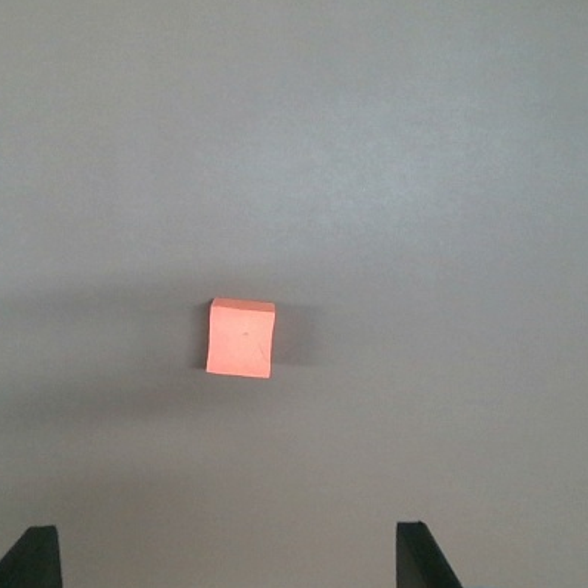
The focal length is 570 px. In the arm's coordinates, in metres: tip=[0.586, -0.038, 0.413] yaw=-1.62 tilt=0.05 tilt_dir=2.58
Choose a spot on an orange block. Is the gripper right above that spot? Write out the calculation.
Orange block: at (241, 322)
Where the gripper would land: (260, 326)
Offset right in the picture ≈ -0.017 m
Offset up in the picture ≈ 0.004 m
Picture right, in the arm's axes = (cos(yaw), sin(yaw)) = (cos(-1.62), sin(-1.62)) = (-0.049, -0.999)
Picture up, in the arm's axes = (-sin(yaw), cos(yaw)) = (0.999, -0.049)
Move = offset right × picture right + offset up × picture up = -0.017 × (-0.049, -0.999) + 0.004 × (0.999, -0.049) = (0.005, 0.017) m
Target = tip + move = (0.586, -0.038) + (0.005, 0.017) = (0.591, -0.021) m
Distance to move = √(0.005² + 0.017²) = 0.018 m
Lined up (within 0.02 m)? 0.018 < 0.02, so yes
